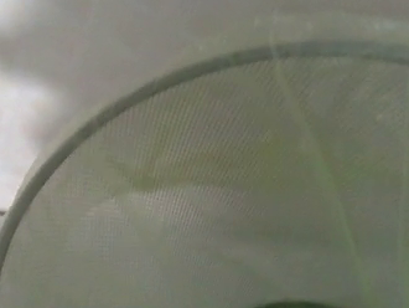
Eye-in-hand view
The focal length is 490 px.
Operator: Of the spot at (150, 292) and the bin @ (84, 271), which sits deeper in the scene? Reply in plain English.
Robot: Looking at the spot at (150, 292) and the bin @ (84, 271), the one further back is the spot at (150, 292).
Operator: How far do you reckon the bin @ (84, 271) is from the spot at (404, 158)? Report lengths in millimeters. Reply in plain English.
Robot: The Euclidean distance from the bin @ (84, 271) to the spot at (404, 158) measures 197mm.
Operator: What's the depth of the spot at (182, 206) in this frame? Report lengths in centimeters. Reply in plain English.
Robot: From the lens, the spot at (182, 206) is about 34.7cm away.
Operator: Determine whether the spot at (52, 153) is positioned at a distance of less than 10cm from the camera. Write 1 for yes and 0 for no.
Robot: 0
